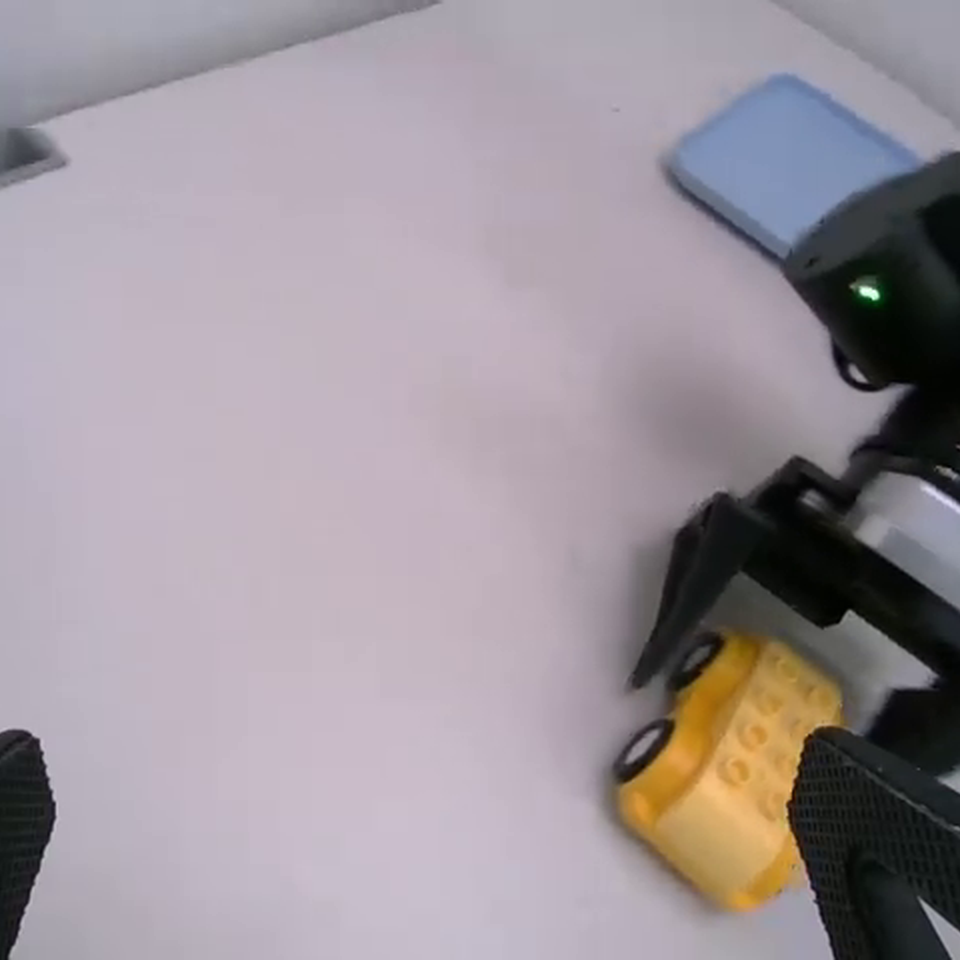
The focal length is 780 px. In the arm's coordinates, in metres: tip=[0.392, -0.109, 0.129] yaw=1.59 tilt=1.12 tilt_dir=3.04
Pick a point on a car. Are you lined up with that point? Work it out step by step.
Car: pixel (733, 773)
Going straight down, the gripper lands at: (283, 942)
Offset right in the picture: about 0.135 m
Offset up in the picture: about 0.048 m
Picture right, in the arm's axes = (cos(yaw), sin(yaw)) = (cos(1.59), sin(1.59)) = (-0.019, 1.000)
Picture up, in the arm's axes = (-sin(yaw), cos(yaw)) = (-1.000, -0.019)
Move = offset right * picture right + offset up * picture up = 0.135 * (-0.019, 1.000) + 0.048 * (-1.000, -0.019) = (-0.051, 0.134) m
Goal = tip + move = (0.392, -0.109) + (-0.051, 0.134) = (0.341, 0.025) m
Length of the move = sqrt((-0.051)^2 + 0.134^2) = 0.143 m
Lined up (within 0.02 m)? 0.143 >= 0.02, so no
